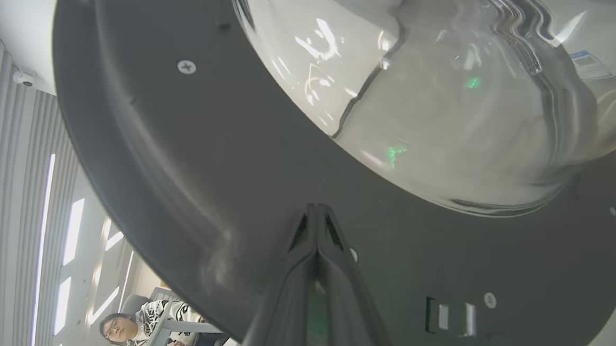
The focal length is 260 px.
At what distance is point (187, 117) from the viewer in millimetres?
115

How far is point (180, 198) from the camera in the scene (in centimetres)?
10.0

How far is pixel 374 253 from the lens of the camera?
122mm

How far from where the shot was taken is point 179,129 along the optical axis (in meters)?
0.11

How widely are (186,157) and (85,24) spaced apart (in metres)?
0.08

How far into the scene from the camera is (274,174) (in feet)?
0.40

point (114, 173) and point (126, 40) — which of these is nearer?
point (114, 173)

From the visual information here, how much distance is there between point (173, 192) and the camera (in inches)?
3.96

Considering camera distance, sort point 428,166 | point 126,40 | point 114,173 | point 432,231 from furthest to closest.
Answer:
point 428,166 > point 432,231 > point 126,40 > point 114,173

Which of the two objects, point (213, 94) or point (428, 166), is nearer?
point (213, 94)

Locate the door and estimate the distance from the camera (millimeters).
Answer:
[193,153], 110 millimeters

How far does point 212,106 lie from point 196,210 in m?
0.05

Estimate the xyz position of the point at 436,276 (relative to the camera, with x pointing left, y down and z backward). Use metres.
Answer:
(-0.063, 0.051, -0.125)

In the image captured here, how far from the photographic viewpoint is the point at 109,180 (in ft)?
0.31

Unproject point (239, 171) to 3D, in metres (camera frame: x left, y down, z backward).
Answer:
(0.030, 0.000, -0.114)

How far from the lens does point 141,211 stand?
3.75 inches
